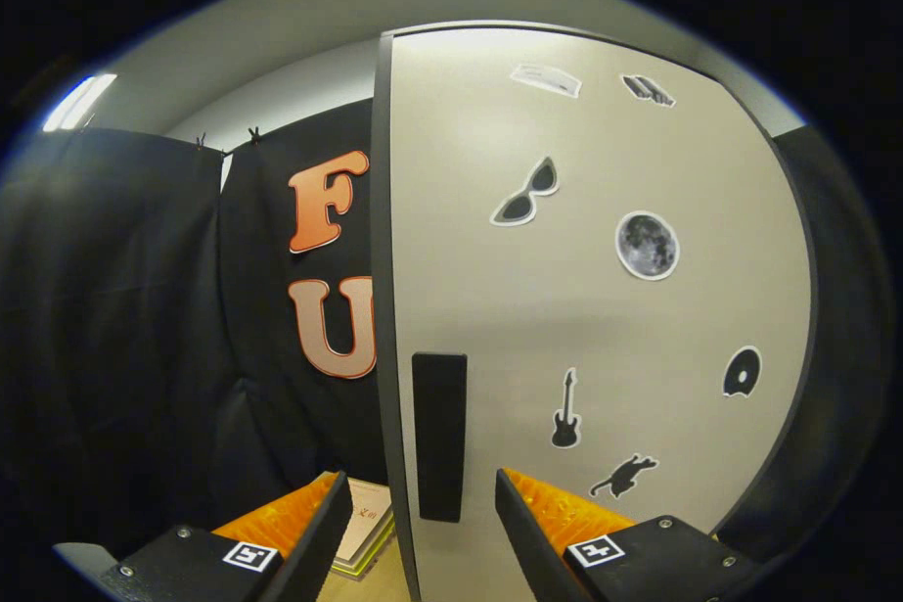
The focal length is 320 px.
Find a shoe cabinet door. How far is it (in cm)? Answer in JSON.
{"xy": [598, 310], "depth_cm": 15.7}
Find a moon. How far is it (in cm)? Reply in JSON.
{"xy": [647, 245], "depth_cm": 13.9}
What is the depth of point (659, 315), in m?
0.146
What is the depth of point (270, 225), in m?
0.808
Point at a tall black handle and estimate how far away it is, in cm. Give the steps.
Location: (438, 437)
Opposite edges: (415, 438), (465, 438)
Size in the image = 465 − 415 = 50 px
True size ≈ 3.1 cm
Distance = focal length × true size ÷ size in the image = 320 × 3.1 ÷ 50 = 19.8 cm
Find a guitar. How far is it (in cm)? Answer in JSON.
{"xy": [564, 412], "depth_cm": 17.5}
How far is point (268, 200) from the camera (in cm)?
79.9
